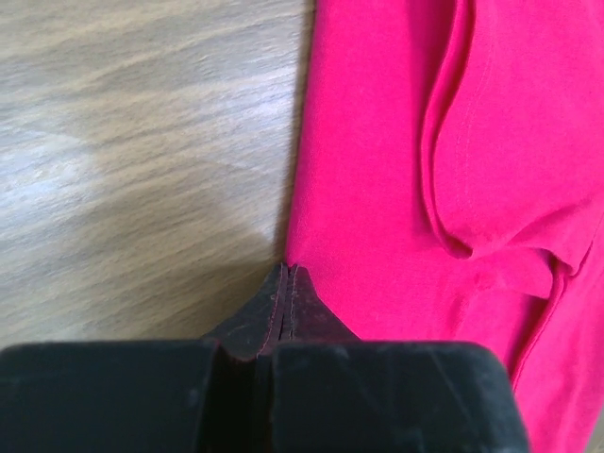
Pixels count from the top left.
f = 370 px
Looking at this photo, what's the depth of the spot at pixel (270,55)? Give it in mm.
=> 126mm
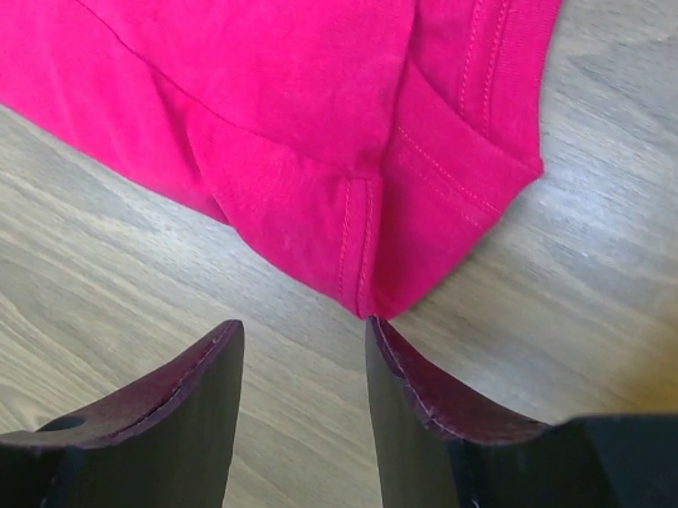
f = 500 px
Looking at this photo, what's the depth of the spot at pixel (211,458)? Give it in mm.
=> 108mm
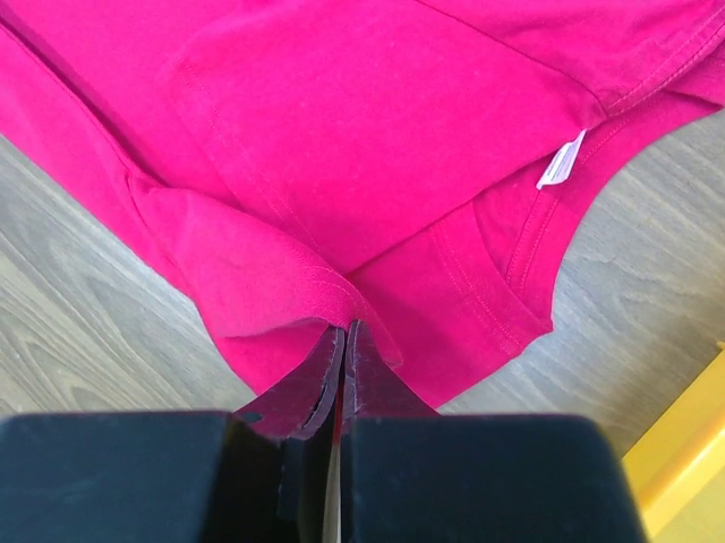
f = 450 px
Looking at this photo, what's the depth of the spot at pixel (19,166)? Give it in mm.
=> 304mm
